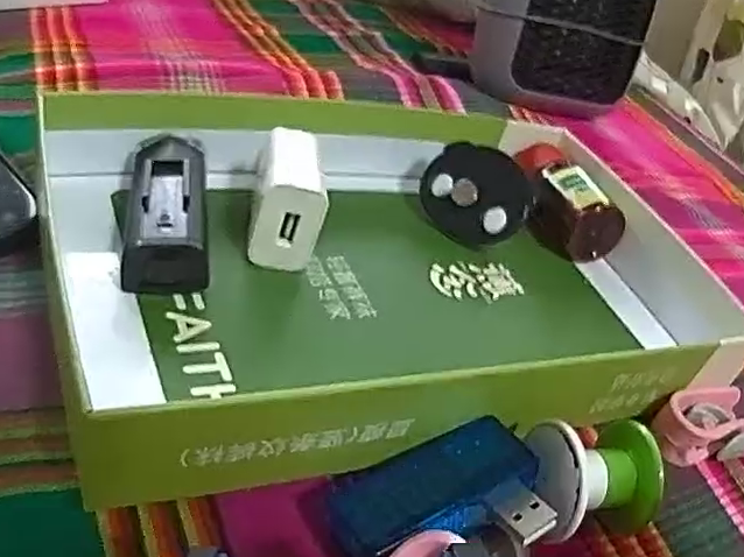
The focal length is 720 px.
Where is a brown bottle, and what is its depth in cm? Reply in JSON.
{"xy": [576, 201], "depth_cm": 28.3}
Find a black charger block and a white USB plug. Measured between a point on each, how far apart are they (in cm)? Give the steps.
Black charger block: at (162, 212), depth ≈ 21.0 cm
White USB plug: at (287, 197), depth ≈ 21.8 cm
Gap across the image ≈ 3.8 cm
Depth gap = 21.8 - 21.0 = 0.8 cm
Distance = √(gap across the image² + depth gap²) = √(3.8² + 0.8²) = 3.9 cm
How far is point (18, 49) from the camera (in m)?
0.338
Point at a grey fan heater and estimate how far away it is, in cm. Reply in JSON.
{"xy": [564, 8], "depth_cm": 36.6}
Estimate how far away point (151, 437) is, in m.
0.146
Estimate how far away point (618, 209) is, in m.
0.283
